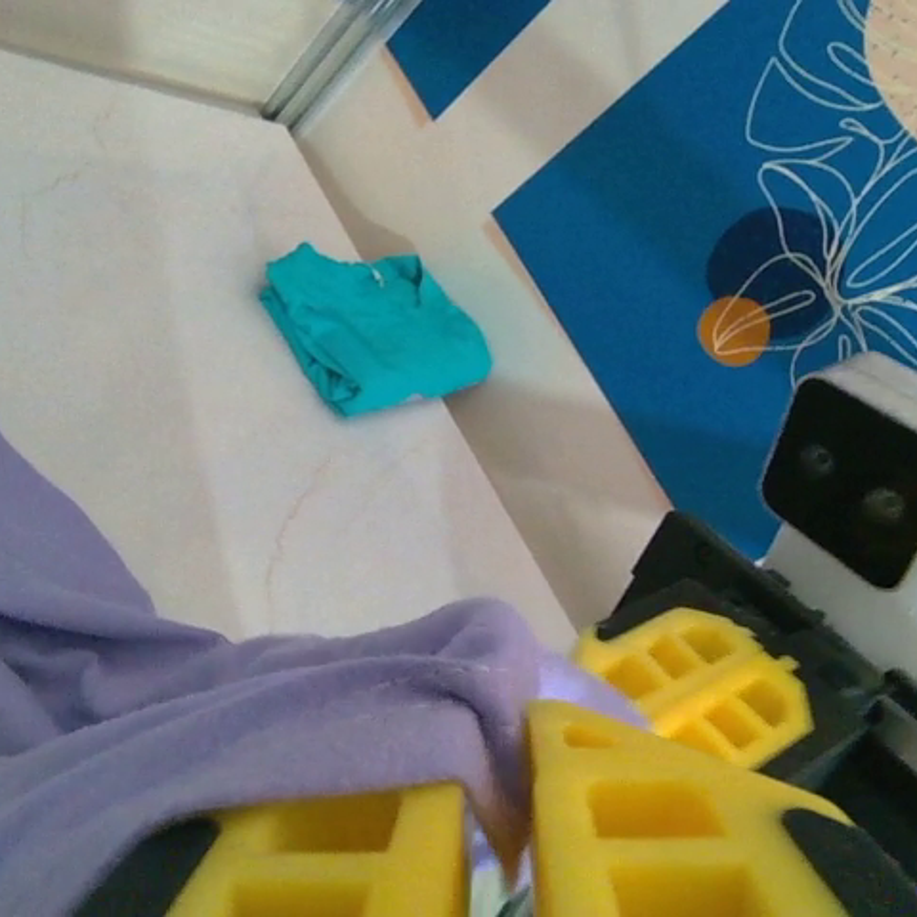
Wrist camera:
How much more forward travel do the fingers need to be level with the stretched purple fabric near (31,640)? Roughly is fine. Roughly 0.19 m.
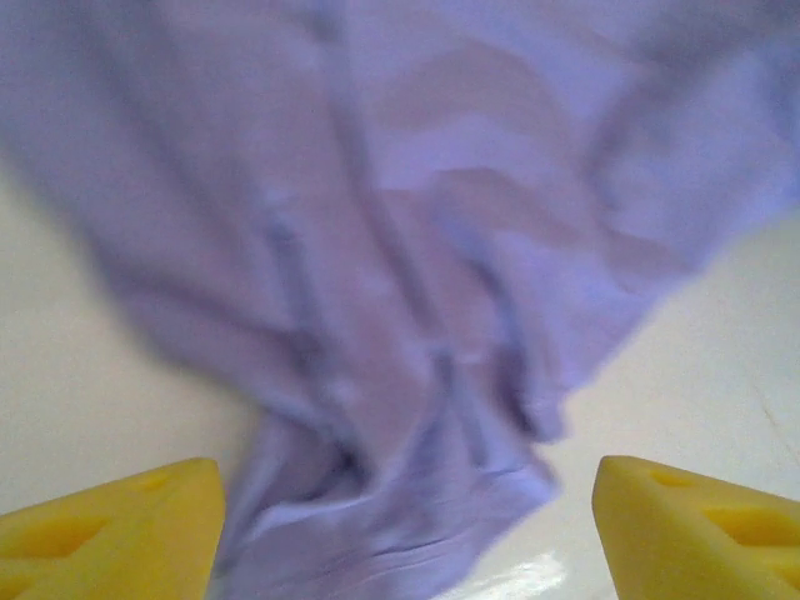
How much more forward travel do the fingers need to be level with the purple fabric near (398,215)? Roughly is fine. Roughly 0.16 m.
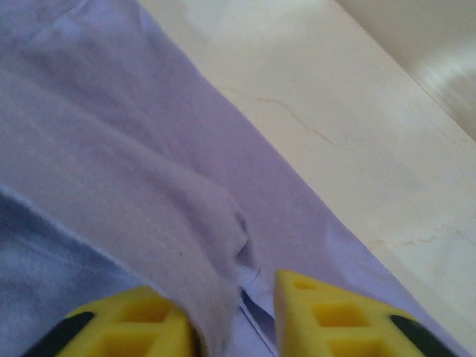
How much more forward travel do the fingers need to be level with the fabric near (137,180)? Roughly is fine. Roughly 0.08 m.
